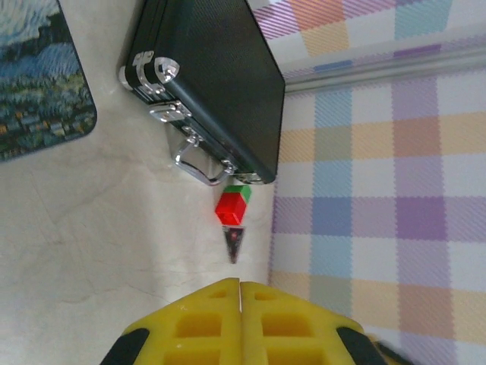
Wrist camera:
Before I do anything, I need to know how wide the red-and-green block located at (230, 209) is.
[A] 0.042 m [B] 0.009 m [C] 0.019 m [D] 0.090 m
A

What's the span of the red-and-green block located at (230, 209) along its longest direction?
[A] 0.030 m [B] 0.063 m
B

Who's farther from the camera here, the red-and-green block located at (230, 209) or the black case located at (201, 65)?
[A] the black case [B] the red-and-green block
B

